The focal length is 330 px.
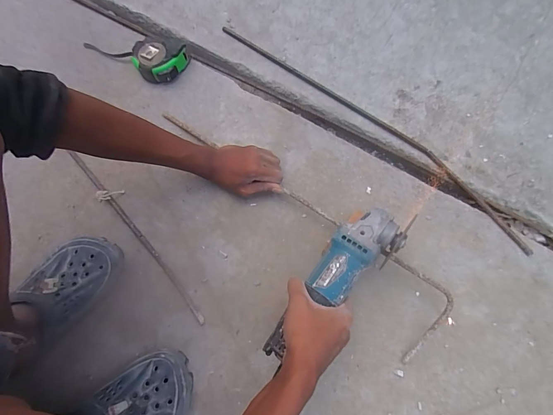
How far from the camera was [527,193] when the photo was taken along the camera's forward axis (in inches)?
22.48

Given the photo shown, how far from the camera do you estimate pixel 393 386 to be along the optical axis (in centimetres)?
48.5

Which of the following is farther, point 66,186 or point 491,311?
point 66,186

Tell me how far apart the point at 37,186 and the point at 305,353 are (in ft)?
1.763

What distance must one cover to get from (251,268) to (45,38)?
620 mm

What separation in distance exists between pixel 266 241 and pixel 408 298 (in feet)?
0.805

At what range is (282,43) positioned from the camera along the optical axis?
2.126ft

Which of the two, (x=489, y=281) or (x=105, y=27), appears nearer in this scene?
(x=489, y=281)

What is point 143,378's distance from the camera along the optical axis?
0.447m

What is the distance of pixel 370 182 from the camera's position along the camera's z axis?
582 mm

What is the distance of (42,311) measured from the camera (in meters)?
0.461

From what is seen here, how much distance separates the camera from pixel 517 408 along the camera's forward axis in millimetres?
477

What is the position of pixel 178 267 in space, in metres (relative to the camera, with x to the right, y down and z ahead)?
(-0.160, 0.099, 0.537)

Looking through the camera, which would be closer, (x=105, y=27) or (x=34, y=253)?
(x=34, y=253)

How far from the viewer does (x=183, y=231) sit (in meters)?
0.553

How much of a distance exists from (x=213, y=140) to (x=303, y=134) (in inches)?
6.44

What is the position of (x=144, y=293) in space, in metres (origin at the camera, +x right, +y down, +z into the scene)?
(-0.209, 0.136, 0.518)

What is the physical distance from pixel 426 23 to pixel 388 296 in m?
0.538

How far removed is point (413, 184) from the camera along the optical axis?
58.0 centimetres

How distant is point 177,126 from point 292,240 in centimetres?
29.4

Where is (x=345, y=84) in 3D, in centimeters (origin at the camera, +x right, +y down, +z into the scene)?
(13.2, -23.6, 62.8)
